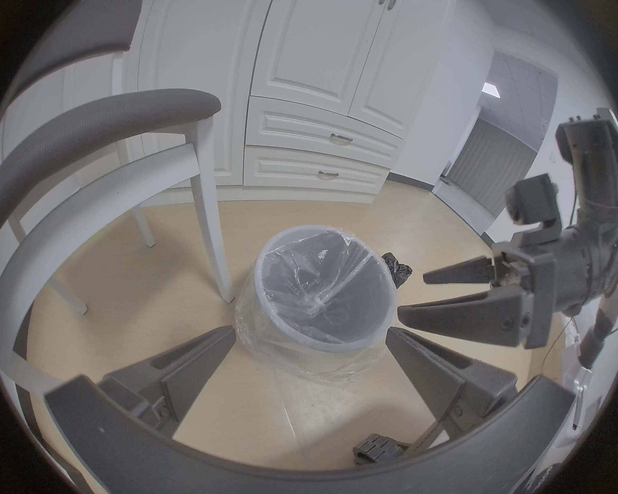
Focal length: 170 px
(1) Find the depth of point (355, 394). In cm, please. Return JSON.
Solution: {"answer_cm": 31}
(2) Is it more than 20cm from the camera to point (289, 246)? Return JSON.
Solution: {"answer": true}
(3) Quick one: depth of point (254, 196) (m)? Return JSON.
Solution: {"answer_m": 0.75}
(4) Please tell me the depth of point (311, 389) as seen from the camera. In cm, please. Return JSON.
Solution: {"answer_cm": 31}
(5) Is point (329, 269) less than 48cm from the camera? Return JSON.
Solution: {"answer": true}
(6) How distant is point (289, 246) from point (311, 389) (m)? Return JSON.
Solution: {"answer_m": 0.33}
